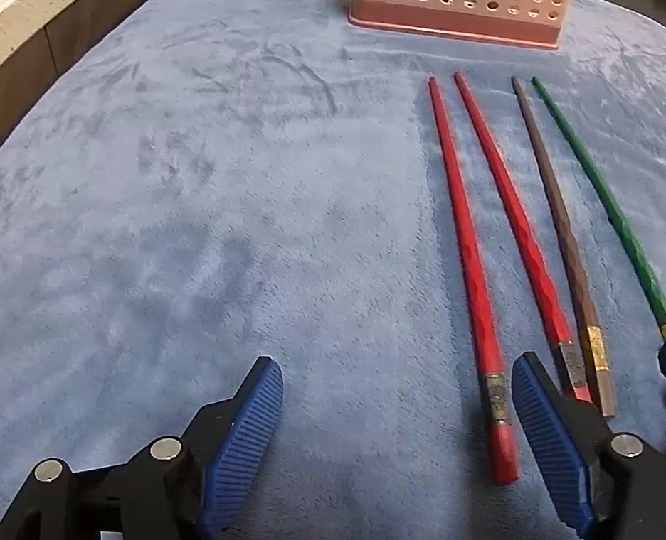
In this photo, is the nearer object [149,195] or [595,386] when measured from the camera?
[595,386]

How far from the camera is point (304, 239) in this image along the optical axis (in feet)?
0.594

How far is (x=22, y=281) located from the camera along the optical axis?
0.541ft

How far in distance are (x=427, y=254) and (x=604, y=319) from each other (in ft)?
0.267

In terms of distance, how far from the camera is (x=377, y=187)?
0.653 ft

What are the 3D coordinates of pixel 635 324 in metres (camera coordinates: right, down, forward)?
(0.129, 0.026, 0.155)

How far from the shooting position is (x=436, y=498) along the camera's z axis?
0.401 feet

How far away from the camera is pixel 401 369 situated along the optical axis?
0.149 meters

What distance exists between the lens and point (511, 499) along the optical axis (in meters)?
0.120

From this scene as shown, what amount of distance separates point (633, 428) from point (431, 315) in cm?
9.3

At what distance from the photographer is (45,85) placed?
0.315 m

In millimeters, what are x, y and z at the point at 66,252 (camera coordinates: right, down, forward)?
(-124, -6, 175)

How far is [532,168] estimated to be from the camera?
0.689 ft

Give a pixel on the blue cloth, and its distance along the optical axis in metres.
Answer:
[122,224], 0.184 metres

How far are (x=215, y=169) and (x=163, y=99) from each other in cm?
8.3

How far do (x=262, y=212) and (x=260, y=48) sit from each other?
0.161 m

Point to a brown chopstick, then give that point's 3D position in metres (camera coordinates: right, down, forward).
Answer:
(563, 246), at (0.103, -0.010, 0.177)

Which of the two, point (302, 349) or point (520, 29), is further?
point (520, 29)

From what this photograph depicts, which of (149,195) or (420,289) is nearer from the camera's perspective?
(420,289)

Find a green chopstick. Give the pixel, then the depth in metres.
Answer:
(615, 207), 0.191 metres
